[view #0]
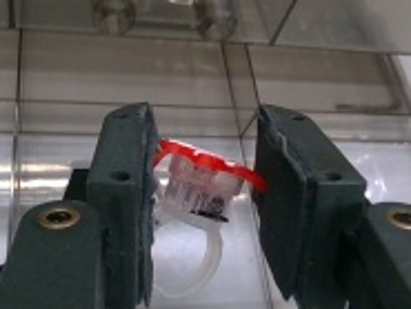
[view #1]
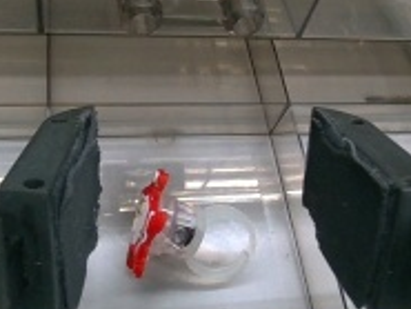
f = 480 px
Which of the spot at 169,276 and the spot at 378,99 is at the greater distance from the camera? the spot at 378,99
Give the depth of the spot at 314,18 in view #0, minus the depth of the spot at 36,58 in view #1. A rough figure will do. -3 centimeters
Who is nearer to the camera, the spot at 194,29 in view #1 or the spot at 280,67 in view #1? the spot at 194,29 in view #1
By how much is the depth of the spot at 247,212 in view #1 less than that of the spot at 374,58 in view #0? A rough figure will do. 6 centimeters
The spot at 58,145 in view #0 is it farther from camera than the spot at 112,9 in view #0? yes
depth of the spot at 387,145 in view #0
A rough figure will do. 19 centimeters
